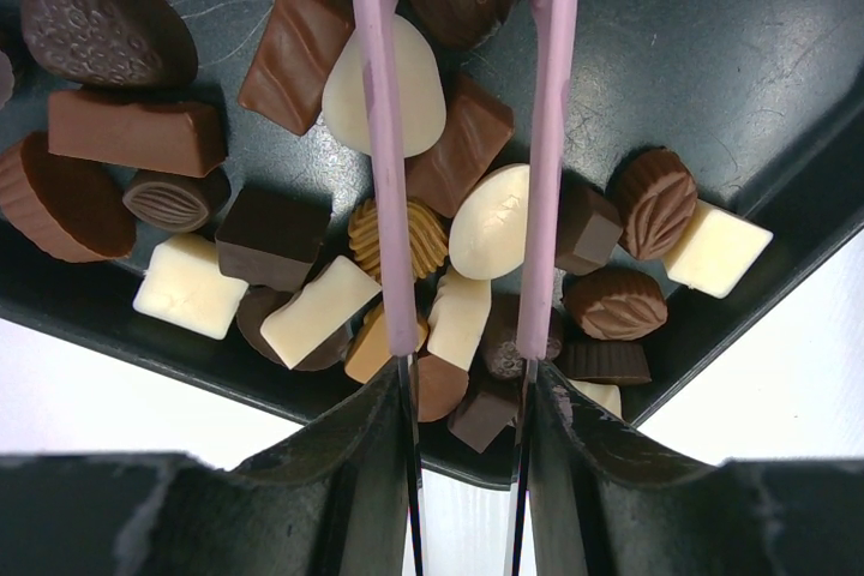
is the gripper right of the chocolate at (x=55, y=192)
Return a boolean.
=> true
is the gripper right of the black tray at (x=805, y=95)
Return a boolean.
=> false
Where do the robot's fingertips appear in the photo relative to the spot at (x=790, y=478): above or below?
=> above
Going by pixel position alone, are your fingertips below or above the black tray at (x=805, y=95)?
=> below
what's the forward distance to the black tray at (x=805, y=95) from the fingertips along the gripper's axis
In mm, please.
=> 67 mm
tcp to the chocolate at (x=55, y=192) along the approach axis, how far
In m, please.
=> 0.025 m
